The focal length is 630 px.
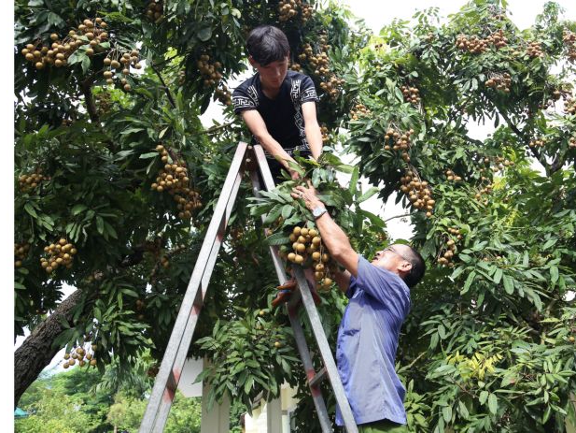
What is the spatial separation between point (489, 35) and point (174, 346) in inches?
172

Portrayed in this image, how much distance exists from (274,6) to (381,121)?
4.67 feet

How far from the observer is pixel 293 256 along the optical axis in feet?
8.20

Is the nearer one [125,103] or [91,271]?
[91,271]

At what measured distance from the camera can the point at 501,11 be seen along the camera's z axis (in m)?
5.61

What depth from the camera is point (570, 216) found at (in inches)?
176

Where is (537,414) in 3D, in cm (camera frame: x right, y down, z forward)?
(144, 115, 365)

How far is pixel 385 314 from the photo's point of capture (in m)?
2.60

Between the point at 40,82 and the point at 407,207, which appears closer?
the point at 40,82

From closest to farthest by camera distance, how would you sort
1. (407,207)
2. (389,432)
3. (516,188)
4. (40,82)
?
1. (389,432)
2. (40,82)
3. (407,207)
4. (516,188)

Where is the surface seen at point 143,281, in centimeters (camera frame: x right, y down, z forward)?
(-102, 46, 447)

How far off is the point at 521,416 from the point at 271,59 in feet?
8.12

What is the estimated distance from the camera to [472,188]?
4.83 m

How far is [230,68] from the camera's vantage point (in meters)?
4.54

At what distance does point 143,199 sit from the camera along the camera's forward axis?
14.6 ft

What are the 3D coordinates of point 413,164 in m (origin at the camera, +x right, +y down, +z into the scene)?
(0.91, -0.38, 4.61)

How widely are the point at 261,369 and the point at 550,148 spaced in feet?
10.1

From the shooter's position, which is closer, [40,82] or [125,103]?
[40,82]

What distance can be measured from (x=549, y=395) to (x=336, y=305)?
1283 mm

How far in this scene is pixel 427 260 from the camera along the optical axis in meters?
4.54

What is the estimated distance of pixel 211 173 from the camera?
4053 millimetres

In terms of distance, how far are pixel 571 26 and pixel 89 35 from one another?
4548 mm

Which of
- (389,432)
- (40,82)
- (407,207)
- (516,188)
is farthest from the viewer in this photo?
(516,188)
